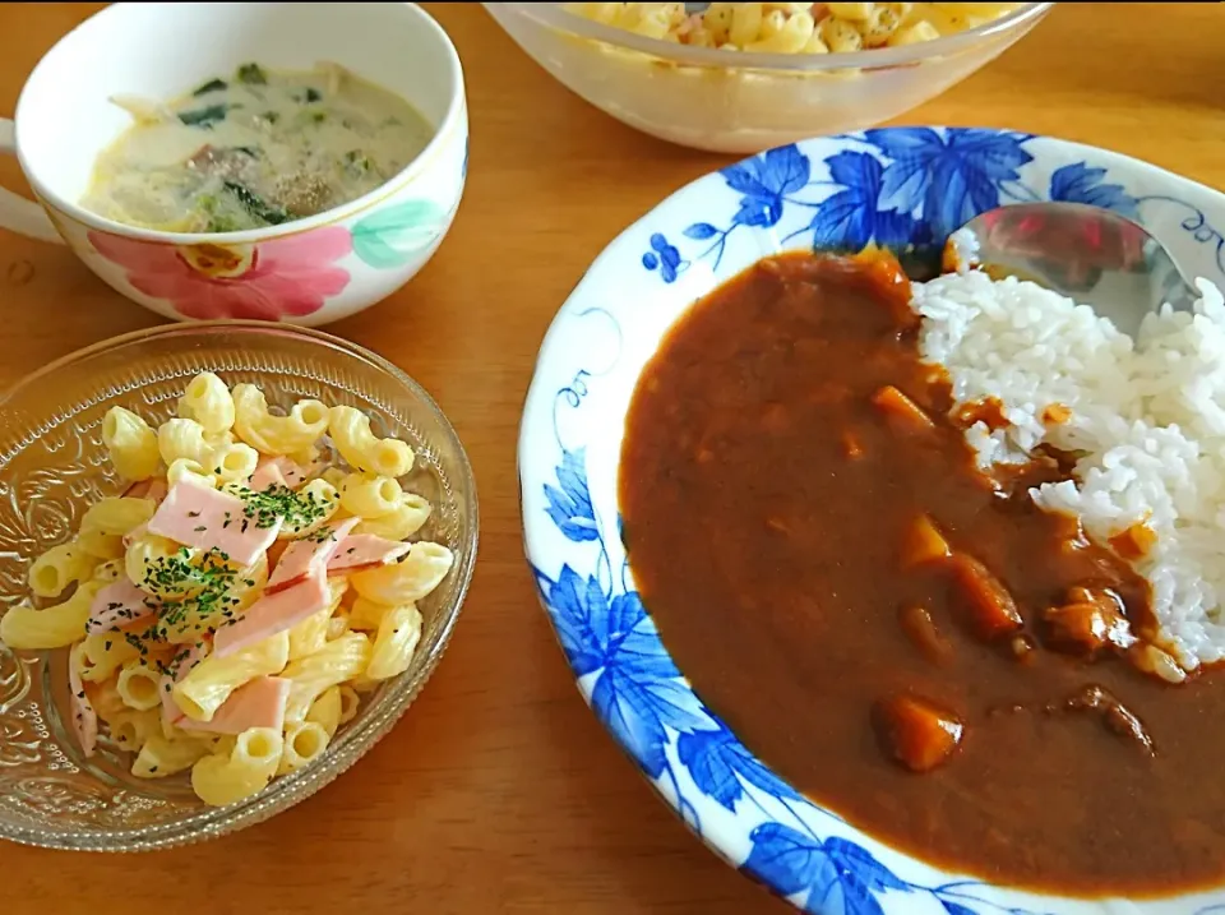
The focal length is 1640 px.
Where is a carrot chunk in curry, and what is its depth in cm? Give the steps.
Pixel: (918, 731)
Edge pixels: (876, 710), (953, 749)
Size in the image = sqrt((953 - 876)^2 + (749 - 710)^2) = 86 px
Actual size ≈ 1.9 cm
Depth = focal length * actual size / size in the image = 1640 * 1.9 / 86 = 36.2 cm
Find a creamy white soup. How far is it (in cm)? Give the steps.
Pixel: (255, 151)
Edge pixels: (92, 181), (424, 118)
Size in the image = sqrt((424 - 92)^2 + (181 - 118)^2) = 338 px
Actual size ≈ 9.6 cm
Depth = focal length * actual size / size in the image = 1640 * 9.6 / 338 = 46.6 cm
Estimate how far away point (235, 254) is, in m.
0.413
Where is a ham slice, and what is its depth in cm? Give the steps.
Pixel: (211, 522)
Edge pixels: (158, 505), (272, 543)
Size in the image = sqrt((272 - 158)^2 + (543 - 505)^2) = 120 px
Actual size ≈ 2.7 cm
Depth = focal length * actual size / size in the image = 1640 * 2.7 / 120 = 36.9 cm
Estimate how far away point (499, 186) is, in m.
0.499
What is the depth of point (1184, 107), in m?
0.517
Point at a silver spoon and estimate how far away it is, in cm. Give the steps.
Pixel: (1076, 258)
Edge pixels: (961, 227), (1198, 296)
Size in the image = sqrt((1198 - 961)^2 + (296 - 227)^2) = 247 px
Actual size ≈ 6.9 cm
Depth = focal length * actual size / size in the image = 1640 * 6.9 / 247 = 45.8 cm
